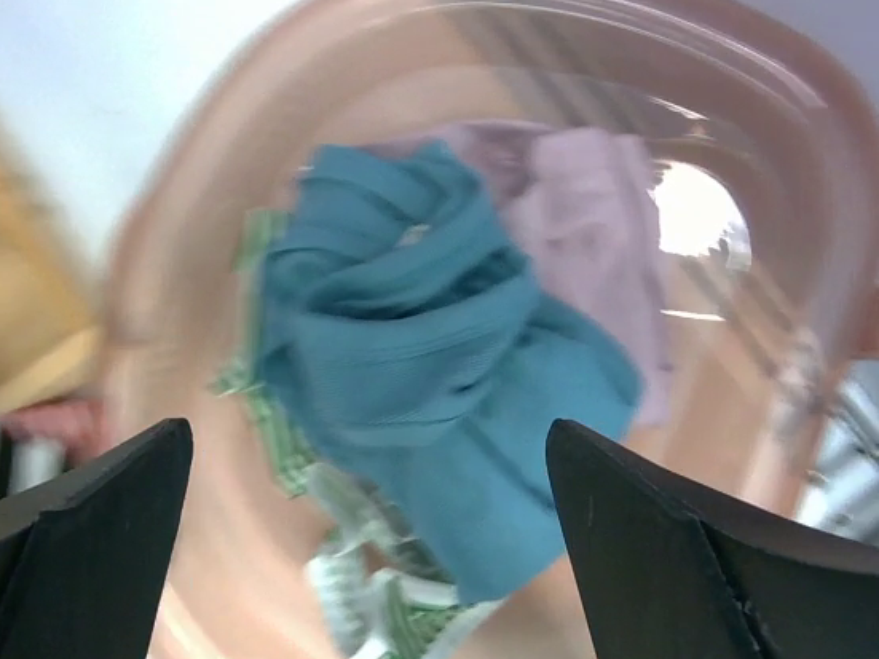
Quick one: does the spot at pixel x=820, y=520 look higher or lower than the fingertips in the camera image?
lower
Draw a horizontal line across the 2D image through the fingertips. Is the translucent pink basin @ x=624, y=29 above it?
yes
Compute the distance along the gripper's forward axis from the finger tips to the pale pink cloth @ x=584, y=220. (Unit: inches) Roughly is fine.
8
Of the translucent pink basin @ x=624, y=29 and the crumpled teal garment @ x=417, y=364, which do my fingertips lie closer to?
crumpled teal garment
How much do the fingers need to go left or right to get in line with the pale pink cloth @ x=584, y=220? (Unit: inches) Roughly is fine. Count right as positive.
+5
